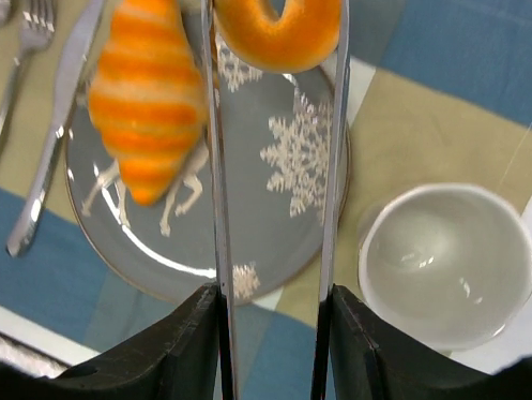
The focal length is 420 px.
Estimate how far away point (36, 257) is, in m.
0.351
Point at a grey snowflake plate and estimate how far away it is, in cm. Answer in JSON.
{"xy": [255, 212], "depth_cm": 31.7}
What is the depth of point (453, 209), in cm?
25.1
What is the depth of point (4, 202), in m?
0.350
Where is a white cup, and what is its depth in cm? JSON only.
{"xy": [446, 261], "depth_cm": 29.3}
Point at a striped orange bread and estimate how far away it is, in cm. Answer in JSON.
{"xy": [146, 93], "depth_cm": 26.5}
